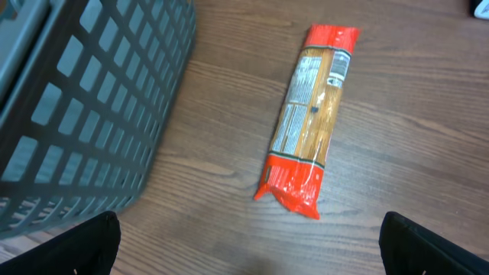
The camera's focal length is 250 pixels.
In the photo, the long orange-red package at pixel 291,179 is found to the right of the gripper.
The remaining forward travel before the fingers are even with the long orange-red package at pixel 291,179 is 19.7 centimeters.
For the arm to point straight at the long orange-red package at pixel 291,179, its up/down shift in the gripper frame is 12.0 centimeters down.
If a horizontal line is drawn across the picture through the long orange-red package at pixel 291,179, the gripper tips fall below it.
